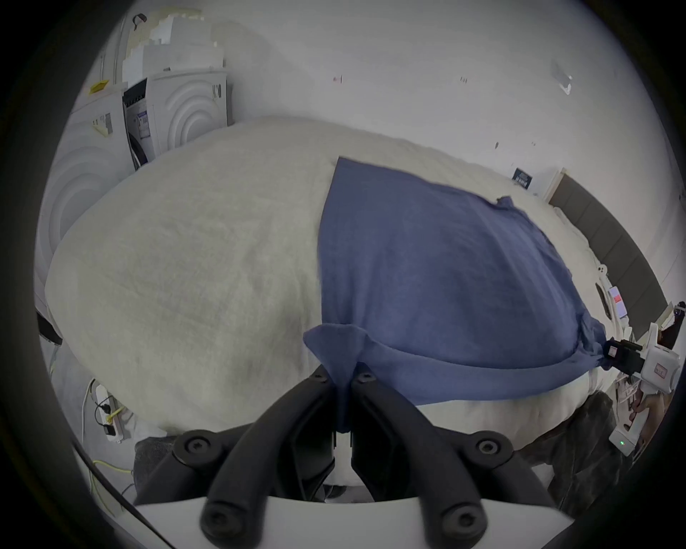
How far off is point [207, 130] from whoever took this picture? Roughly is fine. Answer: 26 inches.
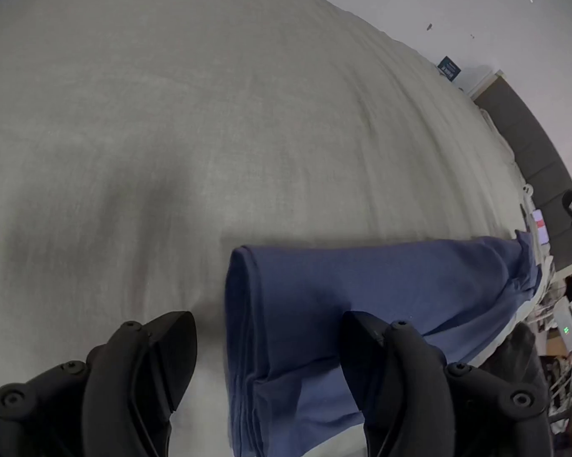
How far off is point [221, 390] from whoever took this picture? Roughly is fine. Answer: 4 inches.
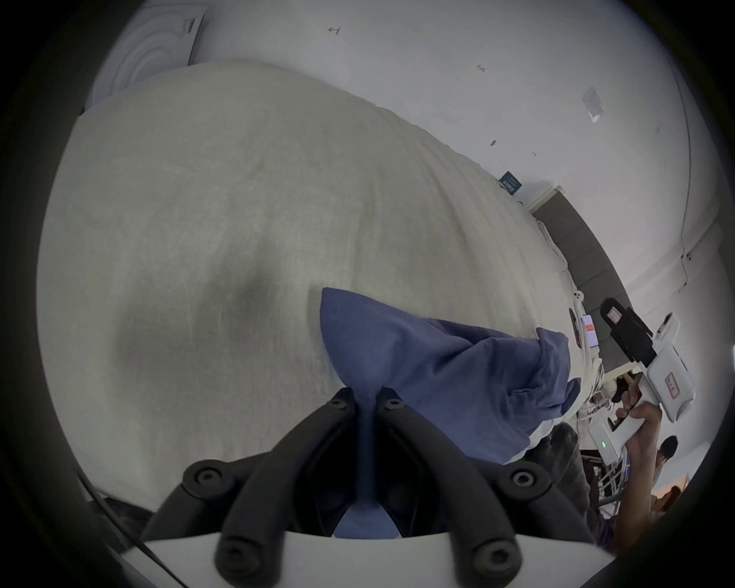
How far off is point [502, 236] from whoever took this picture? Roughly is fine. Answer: 18 inches.
